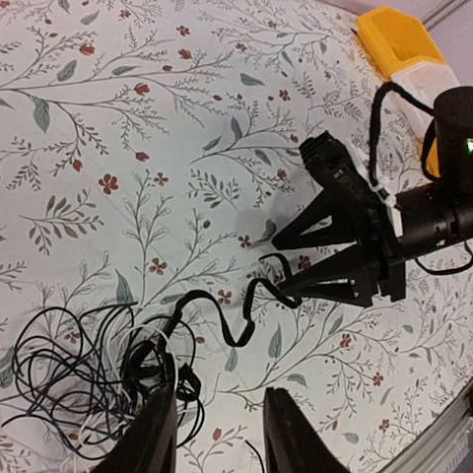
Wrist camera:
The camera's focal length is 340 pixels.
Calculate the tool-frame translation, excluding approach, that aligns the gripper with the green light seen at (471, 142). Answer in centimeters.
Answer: Shift 16.3 cm to the right and 6.6 cm up.
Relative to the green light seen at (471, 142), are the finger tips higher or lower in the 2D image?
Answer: In the 2D image, the finger tips appear lower than the green light seen at (471, 142).
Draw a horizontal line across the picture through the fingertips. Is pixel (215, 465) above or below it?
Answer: Pixel (215, 465) appears below the fingertips in the picture.
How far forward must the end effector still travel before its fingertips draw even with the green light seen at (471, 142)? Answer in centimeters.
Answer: Around 11.8 cm to go.
